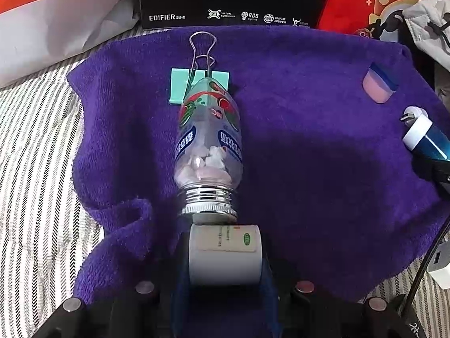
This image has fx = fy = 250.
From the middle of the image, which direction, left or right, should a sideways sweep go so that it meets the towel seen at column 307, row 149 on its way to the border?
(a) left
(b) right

b

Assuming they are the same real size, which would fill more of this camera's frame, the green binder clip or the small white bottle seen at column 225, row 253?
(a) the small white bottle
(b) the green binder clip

a

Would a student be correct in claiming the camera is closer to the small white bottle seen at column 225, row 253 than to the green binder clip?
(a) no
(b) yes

b

